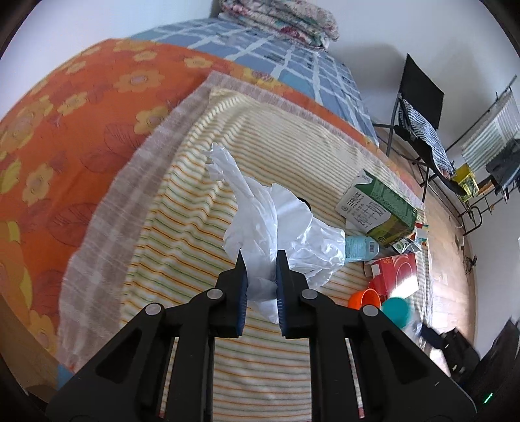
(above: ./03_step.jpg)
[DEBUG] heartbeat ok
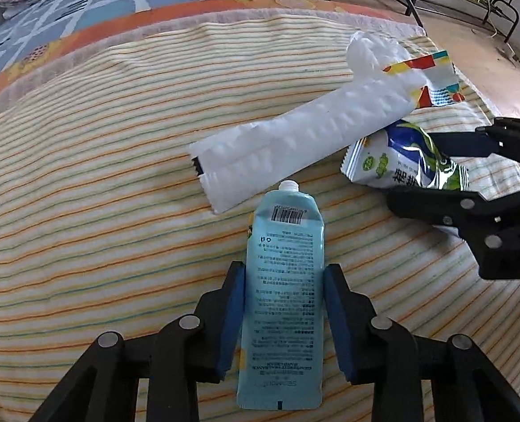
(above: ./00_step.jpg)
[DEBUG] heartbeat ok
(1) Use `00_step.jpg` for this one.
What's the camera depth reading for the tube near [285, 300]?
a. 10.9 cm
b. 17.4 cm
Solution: a. 10.9 cm
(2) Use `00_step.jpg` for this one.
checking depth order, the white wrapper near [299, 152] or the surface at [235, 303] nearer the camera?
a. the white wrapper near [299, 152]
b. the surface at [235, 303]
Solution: b. the surface at [235, 303]
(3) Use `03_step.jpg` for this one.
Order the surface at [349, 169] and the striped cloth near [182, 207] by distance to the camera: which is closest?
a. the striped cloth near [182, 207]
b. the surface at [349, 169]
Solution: a. the striped cloth near [182, 207]
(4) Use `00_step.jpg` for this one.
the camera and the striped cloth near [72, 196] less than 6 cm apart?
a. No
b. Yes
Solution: a. No
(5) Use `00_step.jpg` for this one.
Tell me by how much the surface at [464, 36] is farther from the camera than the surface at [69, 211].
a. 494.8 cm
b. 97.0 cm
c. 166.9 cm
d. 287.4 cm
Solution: b. 97.0 cm
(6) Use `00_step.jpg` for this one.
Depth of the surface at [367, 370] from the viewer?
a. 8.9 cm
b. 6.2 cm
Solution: b. 6.2 cm
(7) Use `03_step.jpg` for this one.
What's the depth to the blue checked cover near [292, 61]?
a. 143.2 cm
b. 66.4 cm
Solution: b. 66.4 cm
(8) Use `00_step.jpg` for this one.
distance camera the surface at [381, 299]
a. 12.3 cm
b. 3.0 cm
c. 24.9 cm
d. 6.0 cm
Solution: a. 12.3 cm
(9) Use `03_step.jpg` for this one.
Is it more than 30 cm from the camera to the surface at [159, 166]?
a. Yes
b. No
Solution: b. No
